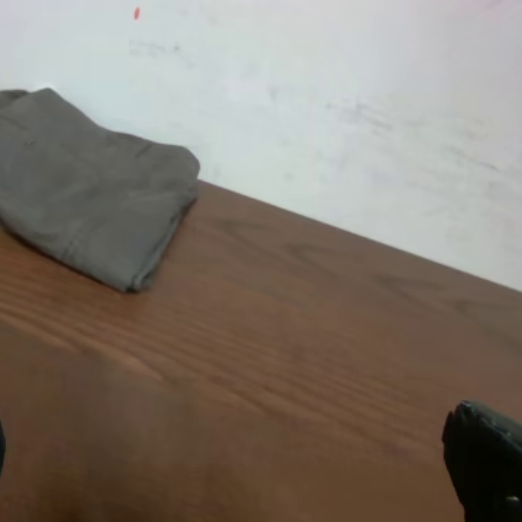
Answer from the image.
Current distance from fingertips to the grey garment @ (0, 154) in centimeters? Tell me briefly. Roughly 41.1 centimeters.
